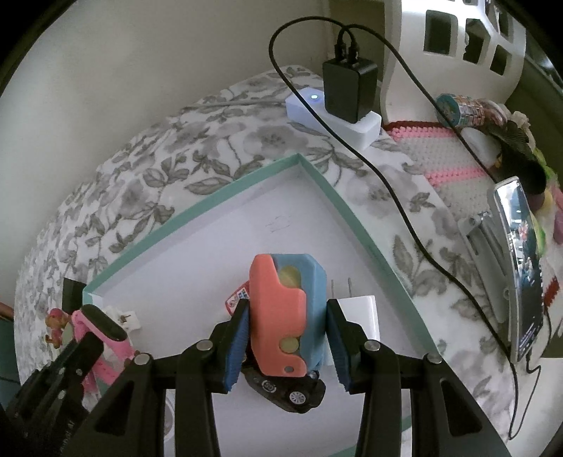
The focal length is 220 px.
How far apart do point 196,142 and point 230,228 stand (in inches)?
6.32

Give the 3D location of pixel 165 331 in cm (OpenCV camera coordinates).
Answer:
(-10.6, 7.4, 16.1)

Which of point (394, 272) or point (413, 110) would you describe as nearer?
point (394, 272)

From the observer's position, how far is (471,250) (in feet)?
0.476

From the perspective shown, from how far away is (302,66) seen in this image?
31.1cm

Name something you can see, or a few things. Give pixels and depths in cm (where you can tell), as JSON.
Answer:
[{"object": "white plug", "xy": [362, 316], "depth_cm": 11.9}, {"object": "phone", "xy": [521, 267]}, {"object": "tray", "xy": [197, 211], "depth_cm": 17.8}]

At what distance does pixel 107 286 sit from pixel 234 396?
0.606ft

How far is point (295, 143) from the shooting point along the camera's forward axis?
22.0 centimetres

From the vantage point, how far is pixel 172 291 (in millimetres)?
174

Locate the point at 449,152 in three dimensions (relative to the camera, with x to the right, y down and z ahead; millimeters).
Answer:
(216, -126, 203)

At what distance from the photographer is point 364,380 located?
62 mm

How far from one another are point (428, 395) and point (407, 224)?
0.455ft

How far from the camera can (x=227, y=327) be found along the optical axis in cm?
8.9

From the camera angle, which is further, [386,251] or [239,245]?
[239,245]

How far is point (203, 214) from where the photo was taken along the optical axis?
0.184 meters

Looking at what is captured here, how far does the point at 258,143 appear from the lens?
23.0 centimetres

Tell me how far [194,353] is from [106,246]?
256 mm

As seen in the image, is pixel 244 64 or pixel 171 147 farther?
pixel 244 64
